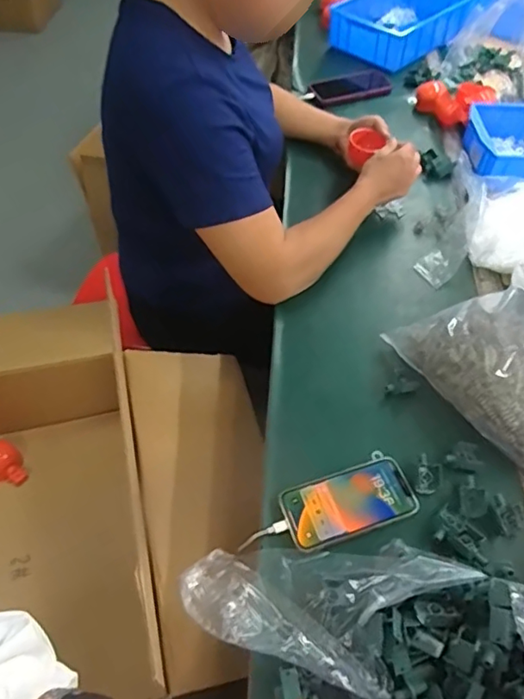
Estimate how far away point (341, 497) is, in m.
0.624
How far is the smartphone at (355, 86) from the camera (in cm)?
117.6
